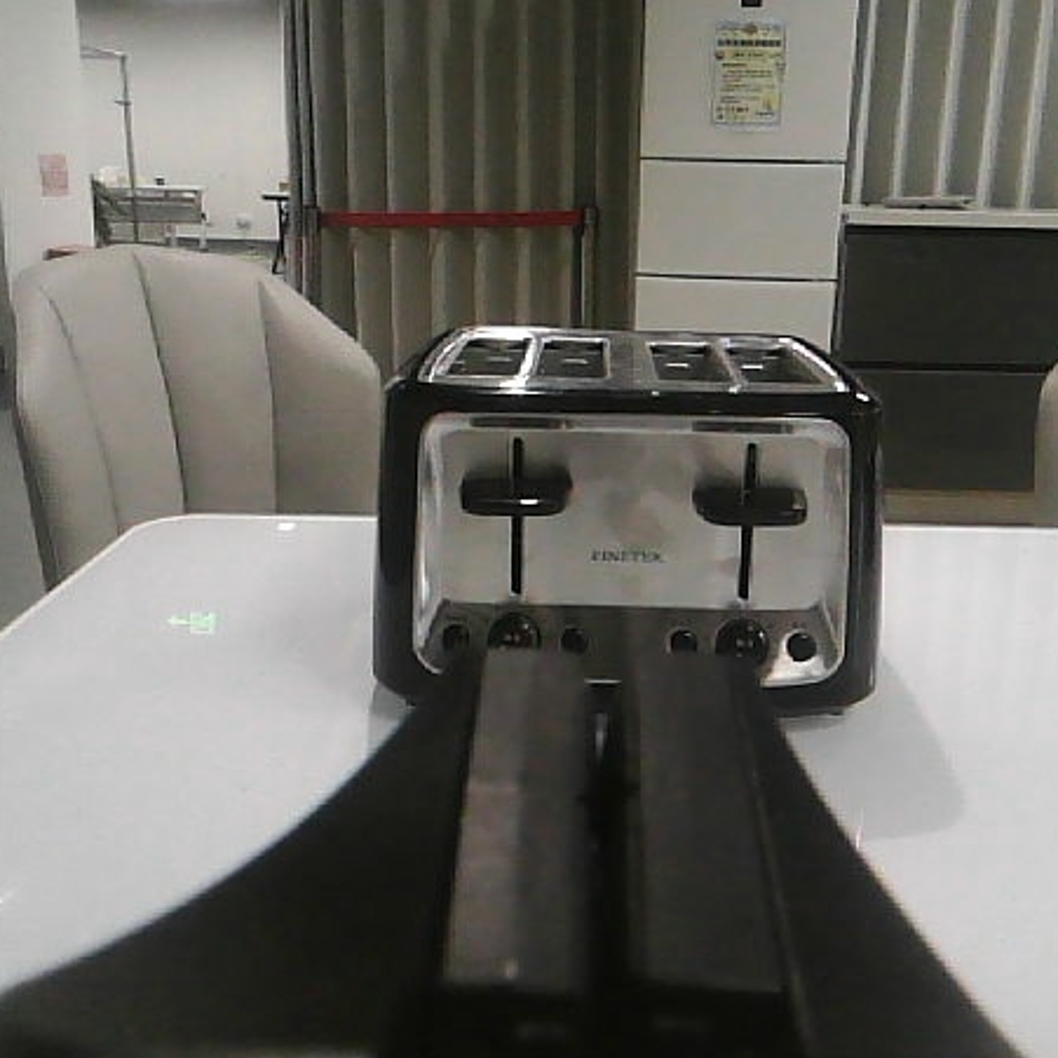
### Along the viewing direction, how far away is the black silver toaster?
56 cm

